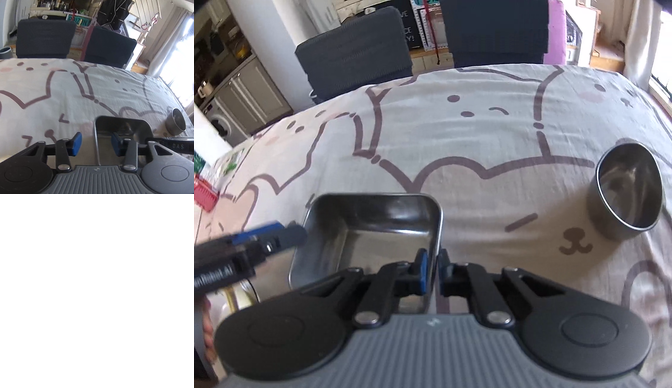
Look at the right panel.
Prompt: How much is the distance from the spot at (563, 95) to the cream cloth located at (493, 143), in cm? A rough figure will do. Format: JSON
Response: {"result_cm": 17}

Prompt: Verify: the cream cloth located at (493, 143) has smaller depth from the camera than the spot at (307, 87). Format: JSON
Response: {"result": true}

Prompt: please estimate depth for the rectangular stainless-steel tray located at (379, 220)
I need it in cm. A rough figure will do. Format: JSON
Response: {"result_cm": 19}

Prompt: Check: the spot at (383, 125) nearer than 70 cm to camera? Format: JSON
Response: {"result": true}

